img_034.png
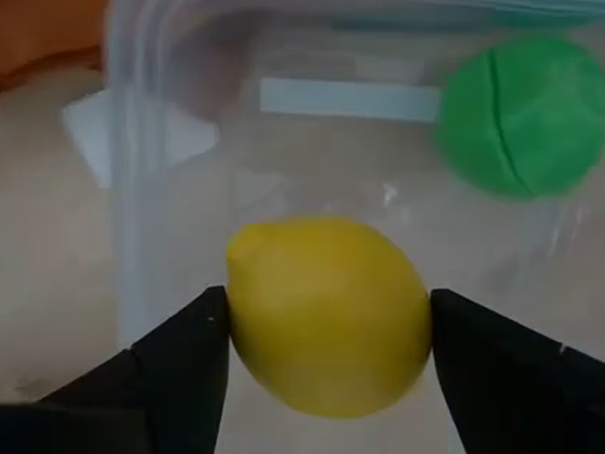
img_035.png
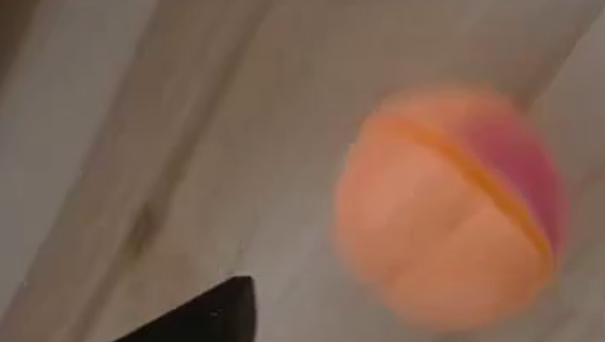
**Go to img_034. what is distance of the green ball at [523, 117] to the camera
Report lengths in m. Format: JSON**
{"value_m": 0.136}

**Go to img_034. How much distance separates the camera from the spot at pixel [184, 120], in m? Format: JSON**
{"value_m": 0.178}

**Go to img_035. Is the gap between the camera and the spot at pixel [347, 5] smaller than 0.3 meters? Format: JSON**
{"value": true}

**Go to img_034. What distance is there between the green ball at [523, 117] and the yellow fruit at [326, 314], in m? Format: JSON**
{"value_m": 0.086}

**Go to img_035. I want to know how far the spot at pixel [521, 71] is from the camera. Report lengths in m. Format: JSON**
{"value_m": 0.136}

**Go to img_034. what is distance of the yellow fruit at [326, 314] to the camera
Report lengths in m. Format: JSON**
{"value_m": 0.096}

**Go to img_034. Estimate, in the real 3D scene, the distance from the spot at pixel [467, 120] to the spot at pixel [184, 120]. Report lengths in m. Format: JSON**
{"value_m": 0.100}

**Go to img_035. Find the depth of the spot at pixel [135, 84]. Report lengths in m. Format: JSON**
{"value_m": 0.154}

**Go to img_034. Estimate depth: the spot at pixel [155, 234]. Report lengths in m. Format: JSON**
{"value_m": 0.197}

